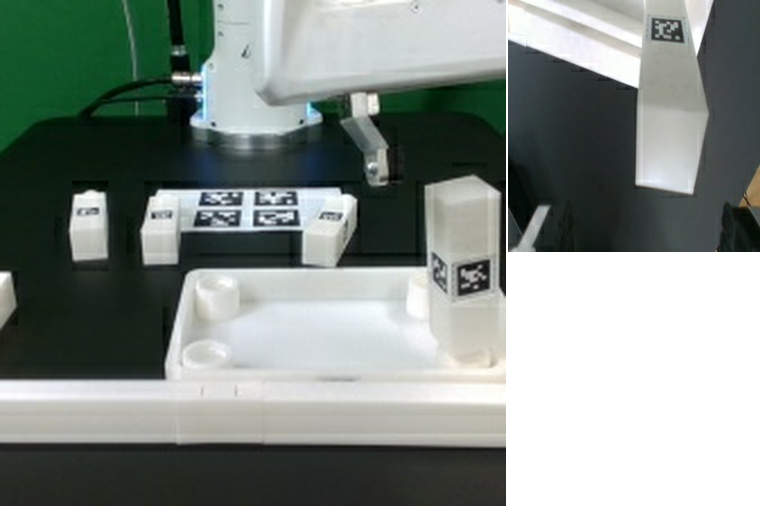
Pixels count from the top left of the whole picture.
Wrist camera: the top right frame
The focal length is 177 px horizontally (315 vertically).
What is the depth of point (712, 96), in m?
0.243
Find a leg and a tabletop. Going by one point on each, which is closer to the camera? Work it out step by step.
Leg: pixel (671, 112), depth ≈ 7.7 cm
Tabletop: pixel (575, 34), depth ≈ 17.8 cm
Compare the depths: 7.7 < 17.8
Closer to the camera: leg
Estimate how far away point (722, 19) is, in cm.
20.8
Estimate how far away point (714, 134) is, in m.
0.267
